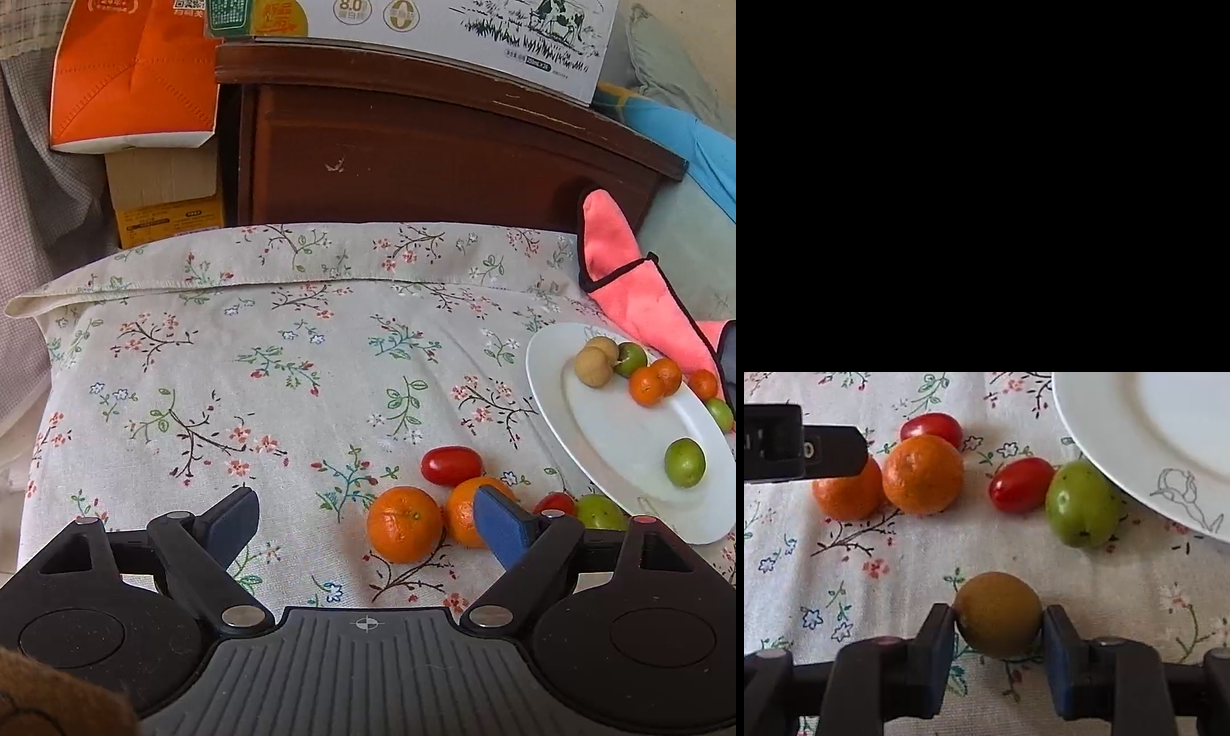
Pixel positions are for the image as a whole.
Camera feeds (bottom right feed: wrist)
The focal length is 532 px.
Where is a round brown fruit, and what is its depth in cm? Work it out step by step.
Pixel: (998, 614)
Edges: (991, 657), (1004, 572)
Size in the image = √((1004 − 991)² + (657 − 572)²) = 86 px
Actual size ≈ 2.3 cm
Depth = focal length × actual size ÷ size in the image = 532 × 2.3 ÷ 86 = 14.2 cm
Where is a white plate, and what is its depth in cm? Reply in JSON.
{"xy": [1202, 440], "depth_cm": 20.1}
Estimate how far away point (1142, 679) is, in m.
0.082
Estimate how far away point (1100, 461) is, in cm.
18.7
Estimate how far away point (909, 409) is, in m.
0.281
